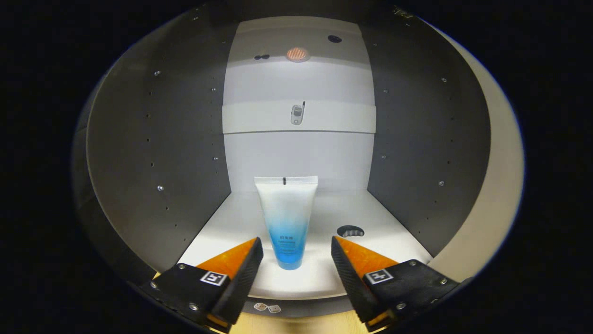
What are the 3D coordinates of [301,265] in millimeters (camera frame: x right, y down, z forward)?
(6, 132, 148)

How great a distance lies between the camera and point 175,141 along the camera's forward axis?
0.16m

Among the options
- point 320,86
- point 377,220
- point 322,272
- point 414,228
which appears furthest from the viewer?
point 320,86

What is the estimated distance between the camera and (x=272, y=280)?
0.12 metres

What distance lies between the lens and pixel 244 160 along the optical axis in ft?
1.07

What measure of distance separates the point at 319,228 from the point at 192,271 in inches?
7.82

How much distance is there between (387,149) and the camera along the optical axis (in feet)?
0.88

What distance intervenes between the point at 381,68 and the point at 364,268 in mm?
386

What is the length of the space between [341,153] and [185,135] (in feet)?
0.98

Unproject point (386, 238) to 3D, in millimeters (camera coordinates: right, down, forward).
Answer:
(138, 123, 183)

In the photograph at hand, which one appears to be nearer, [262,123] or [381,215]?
[381,215]

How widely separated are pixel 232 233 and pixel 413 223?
28.6 centimetres

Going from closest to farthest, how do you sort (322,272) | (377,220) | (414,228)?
1. (322,272)
2. (414,228)
3. (377,220)

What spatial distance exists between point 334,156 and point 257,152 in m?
0.17

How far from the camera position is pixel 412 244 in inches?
6.15

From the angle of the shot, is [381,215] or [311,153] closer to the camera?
[381,215]

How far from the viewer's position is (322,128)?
1.019 ft

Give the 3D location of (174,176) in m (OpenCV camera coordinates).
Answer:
(-0.164, 0.011, 0.161)

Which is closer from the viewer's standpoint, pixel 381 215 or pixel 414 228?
pixel 414 228

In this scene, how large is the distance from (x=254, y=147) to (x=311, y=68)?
239 mm

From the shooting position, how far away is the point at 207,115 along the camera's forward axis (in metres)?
0.24

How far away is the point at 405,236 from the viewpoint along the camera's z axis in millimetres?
178

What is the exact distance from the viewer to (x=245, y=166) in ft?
1.08
